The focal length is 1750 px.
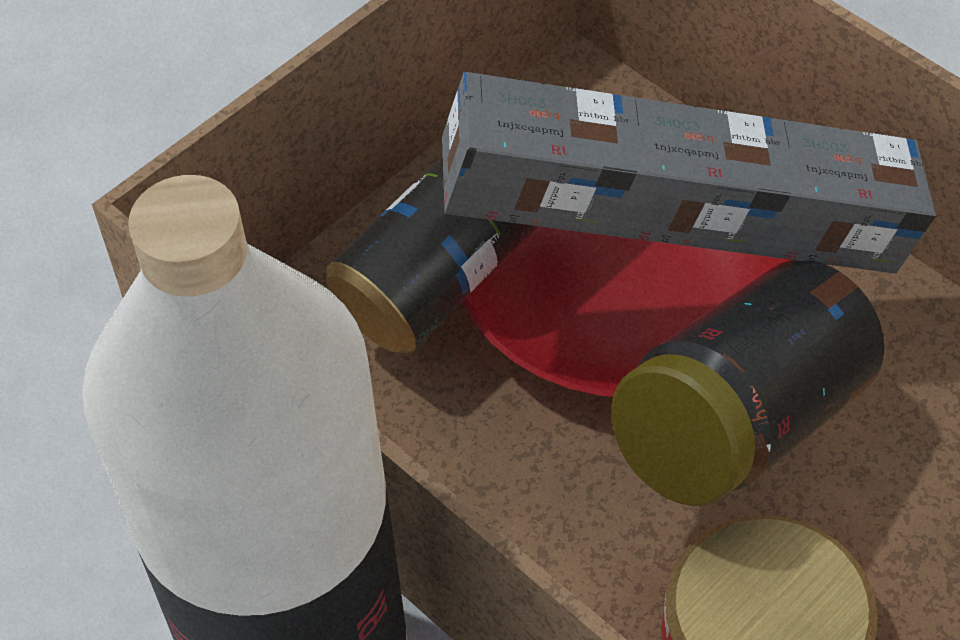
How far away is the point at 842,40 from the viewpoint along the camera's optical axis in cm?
78.2

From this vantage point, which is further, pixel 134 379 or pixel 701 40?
pixel 701 40

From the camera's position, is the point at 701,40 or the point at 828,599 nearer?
the point at 828,599

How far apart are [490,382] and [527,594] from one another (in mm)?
188

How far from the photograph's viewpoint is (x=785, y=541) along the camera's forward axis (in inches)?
28.25

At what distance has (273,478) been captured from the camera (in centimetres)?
51.3

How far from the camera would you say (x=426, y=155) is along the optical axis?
887mm

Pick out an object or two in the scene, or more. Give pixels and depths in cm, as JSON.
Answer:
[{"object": "bottle", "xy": [242, 434], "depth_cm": 50.4}, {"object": "jar", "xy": [747, 382], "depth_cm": 66.9}]

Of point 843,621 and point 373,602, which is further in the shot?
point 843,621

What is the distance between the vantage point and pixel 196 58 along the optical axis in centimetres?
93.3

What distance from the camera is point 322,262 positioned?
850mm

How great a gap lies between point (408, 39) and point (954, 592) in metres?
0.349

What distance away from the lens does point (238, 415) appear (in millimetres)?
501

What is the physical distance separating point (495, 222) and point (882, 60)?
18.5 cm

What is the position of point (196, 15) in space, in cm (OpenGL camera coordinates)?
(-15.4, 16.6, -95.2)

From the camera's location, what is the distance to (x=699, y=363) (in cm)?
67.1

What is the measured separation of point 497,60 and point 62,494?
30.7 centimetres

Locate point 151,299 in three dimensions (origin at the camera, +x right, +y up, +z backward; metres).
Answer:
(-0.092, 0.006, -0.488)
